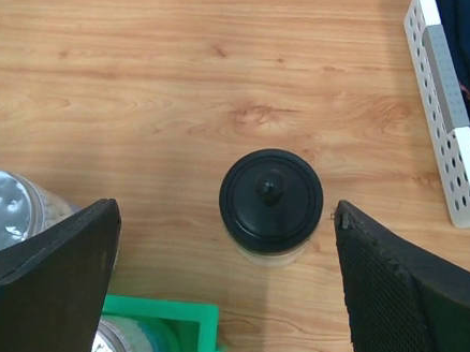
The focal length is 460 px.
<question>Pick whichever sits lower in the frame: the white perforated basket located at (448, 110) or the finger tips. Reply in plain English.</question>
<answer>The finger tips are lower in the frame.</answer>
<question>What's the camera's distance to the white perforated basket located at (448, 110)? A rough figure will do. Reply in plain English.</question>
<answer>Roughly 31 centimetres from the viewpoint.</answer>
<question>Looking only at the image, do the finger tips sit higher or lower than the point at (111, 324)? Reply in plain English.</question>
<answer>In the image, the finger tips appear higher than the point at (111, 324).</answer>
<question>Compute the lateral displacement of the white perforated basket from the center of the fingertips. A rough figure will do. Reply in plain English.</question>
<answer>15 centimetres right, roughly.</answer>
